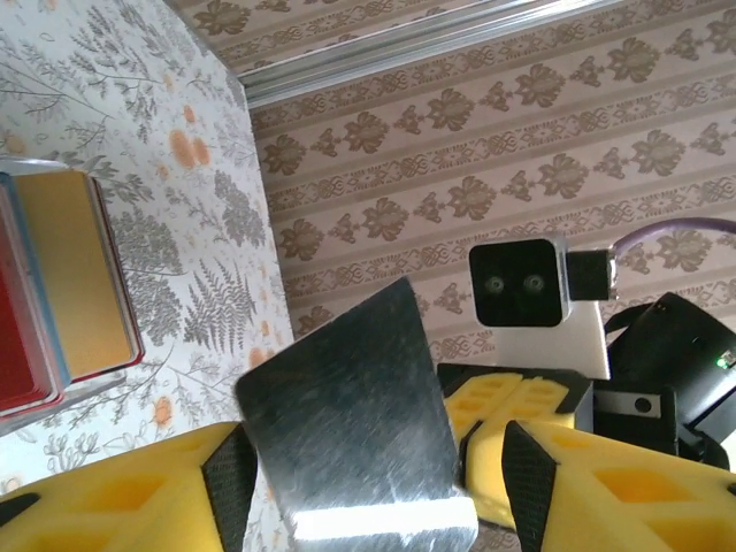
1. What's the depth to the spot at pixel [68, 162]? Reply in plain English.
The scene depth at the spot at pixel [68, 162] is 28.5 cm.
2. Quick sanity check: the spot at pixel [41, 147] more than 40 cm out from the camera?
no
3. How much distance separates the camera from the spot at pixel [669, 271]? Reply in plain English.
Along the camera's viewing axis, the spot at pixel [669, 271] is 62.4 cm out.
